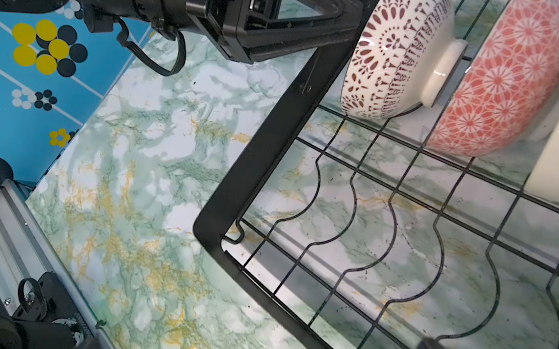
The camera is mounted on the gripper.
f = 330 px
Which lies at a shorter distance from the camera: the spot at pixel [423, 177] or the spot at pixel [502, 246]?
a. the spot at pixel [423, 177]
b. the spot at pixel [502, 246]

b.

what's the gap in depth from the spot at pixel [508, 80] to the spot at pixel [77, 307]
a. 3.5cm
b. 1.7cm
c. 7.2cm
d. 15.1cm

d.

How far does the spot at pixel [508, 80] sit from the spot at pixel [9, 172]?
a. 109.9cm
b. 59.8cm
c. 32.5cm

b.

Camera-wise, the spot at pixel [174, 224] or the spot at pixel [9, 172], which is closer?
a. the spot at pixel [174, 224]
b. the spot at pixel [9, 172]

a.

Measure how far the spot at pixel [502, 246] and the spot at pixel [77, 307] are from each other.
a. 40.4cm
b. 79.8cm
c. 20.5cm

a.

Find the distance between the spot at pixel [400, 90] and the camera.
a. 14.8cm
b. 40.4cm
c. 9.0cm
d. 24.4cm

d.

